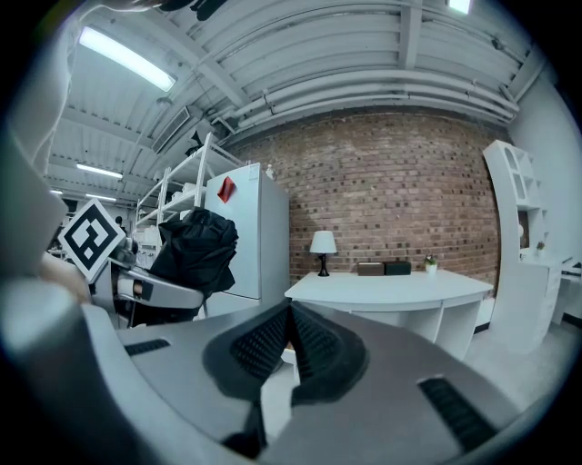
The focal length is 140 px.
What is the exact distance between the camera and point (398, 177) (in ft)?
3.340

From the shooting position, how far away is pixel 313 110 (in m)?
1.319

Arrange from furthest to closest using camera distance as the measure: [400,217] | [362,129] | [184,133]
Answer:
[184,133]
[362,129]
[400,217]

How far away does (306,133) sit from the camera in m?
1.366

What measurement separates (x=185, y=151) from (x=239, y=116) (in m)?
1.294

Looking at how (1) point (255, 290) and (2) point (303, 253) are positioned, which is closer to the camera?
(1) point (255, 290)

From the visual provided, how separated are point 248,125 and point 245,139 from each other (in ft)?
1.009

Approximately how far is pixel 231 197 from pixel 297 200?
0.677m

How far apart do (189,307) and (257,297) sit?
2.236ft

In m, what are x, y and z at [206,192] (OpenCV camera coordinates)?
(-0.672, -0.317, 0.947)

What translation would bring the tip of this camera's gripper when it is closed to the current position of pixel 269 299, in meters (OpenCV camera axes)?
(-0.154, 0.404, 0.773)

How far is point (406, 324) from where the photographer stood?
81.1 centimetres

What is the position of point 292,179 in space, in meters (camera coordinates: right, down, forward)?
(-0.008, -0.558, 1.381)

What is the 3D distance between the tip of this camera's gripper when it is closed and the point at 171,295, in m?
0.135

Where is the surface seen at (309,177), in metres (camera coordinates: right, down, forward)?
(0.165, -0.553, 1.316)

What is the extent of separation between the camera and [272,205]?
96.0 centimetres

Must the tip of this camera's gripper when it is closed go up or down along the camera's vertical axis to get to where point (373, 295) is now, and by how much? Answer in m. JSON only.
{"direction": "down", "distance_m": 0.270}

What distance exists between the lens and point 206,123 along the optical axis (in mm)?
1364

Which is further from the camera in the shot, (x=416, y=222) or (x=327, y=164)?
(x=327, y=164)

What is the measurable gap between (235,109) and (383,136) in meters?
1.693

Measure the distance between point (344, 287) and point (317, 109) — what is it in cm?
187.8

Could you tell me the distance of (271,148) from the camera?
1.515 m

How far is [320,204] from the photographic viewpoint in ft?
4.136

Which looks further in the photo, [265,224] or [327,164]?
[327,164]

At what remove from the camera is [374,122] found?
1104mm

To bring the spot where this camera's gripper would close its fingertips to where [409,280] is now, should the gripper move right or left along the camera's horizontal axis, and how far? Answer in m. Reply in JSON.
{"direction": "right", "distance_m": 0.809}

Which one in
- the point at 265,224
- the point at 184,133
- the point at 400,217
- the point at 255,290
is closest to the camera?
the point at 255,290
